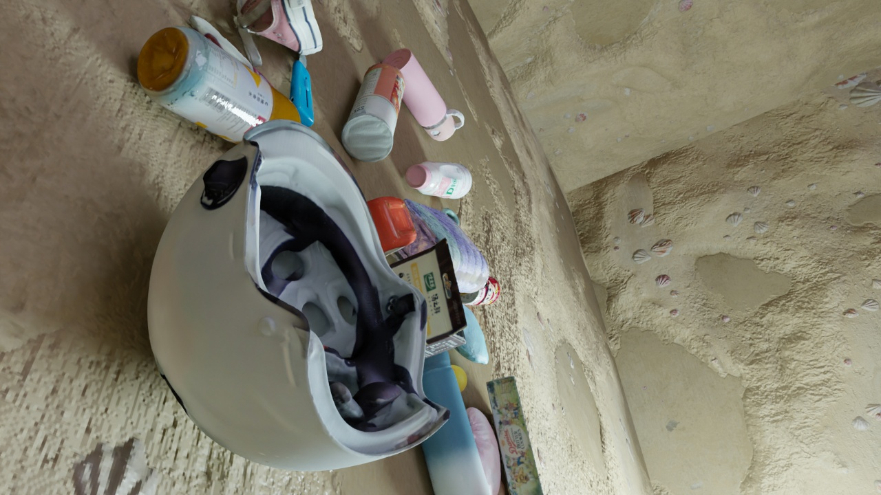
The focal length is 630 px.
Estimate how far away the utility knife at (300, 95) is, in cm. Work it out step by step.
Opposite edges: (300, 54), (306, 126)
True size across the line of sight ≈ 8.9 cm
Size in pixels = sqrt((306 - 300)^2 + (126 - 54)^2) = 72 px
Depth = focal length * true size / size in pixels = 630 * 8.9 / 72 = 77.9 cm
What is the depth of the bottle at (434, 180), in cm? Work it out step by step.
Opposite edges: (405, 177), (472, 182)
True size across the line of sight ≈ 12.0 cm
Size in pixels = sqrt((472 - 405)^2 + (182 - 177)^2) = 67 px
Depth = focal length * true size / size in pixels = 630 * 12.0 / 67 = 112.8 cm
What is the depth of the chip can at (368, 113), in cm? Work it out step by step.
Opposite edges: (391, 66), (359, 160)
True size across the line of sight ≈ 14.9 cm
Size in pixels = sqrt((391 - 359)^2 + (160 - 66)^2) = 99 px
Depth = focal length * true size / size in pixels = 630 * 14.9 / 99 = 94.8 cm
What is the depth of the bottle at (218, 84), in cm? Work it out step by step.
Opposite edges: (157, 31), (298, 122)
True size across the line of sight ≈ 15.5 cm
Size in pixels = sqrt((298 - 157)^2 + (122 - 31)^2) = 168 px
Depth = focal length * true size / size in pixels = 630 * 15.5 / 168 = 58.1 cm
